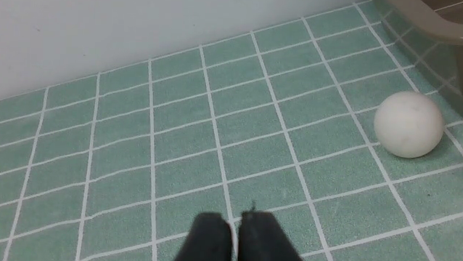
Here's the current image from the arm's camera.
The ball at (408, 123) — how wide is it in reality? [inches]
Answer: Probably around 1.5 in.
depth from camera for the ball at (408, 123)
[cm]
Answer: Roughly 37.9 cm.
